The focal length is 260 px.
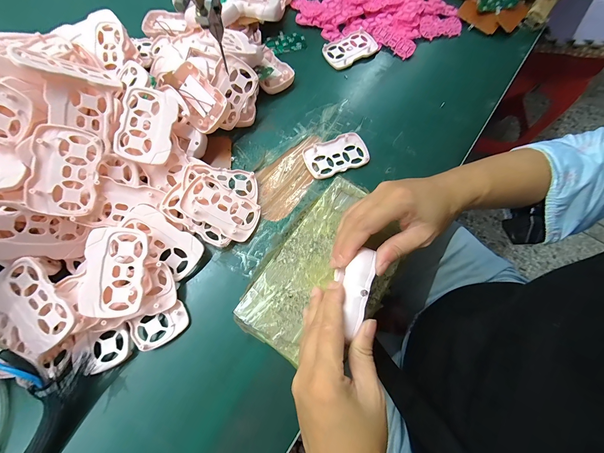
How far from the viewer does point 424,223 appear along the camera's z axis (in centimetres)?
22.7

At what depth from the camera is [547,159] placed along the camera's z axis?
0.817 feet

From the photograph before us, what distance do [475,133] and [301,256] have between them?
1.077 ft

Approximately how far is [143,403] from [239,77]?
393 mm

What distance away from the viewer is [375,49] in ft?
1.42

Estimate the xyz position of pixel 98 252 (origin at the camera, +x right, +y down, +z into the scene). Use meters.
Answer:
(-0.204, 0.026, 0.256)

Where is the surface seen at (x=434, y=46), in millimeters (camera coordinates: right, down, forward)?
(229, -310, 443)

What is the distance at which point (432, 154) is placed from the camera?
0.37 meters

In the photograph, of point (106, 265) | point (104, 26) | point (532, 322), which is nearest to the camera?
point (106, 265)

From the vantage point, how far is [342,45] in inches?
17.17

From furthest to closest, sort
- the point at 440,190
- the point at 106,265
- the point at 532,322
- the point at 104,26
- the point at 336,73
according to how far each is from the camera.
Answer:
the point at 336,73, the point at 104,26, the point at 532,322, the point at 106,265, the point at 440,190

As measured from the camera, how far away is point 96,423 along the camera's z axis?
0.815ft

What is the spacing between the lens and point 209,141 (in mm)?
353

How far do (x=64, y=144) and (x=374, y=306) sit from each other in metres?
0.36

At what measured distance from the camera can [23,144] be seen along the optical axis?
258 millimetres

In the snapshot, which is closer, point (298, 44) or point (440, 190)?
point (440, 190)

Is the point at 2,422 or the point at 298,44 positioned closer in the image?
the point at 2,422

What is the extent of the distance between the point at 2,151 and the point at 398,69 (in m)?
0.52

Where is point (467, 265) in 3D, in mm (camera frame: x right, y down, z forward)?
(269, 63, 417)

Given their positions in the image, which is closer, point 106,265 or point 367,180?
point 106,265

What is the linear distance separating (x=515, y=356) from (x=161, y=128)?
469mm

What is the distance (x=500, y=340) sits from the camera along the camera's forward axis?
0.29 meters

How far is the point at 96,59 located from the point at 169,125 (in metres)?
0.14
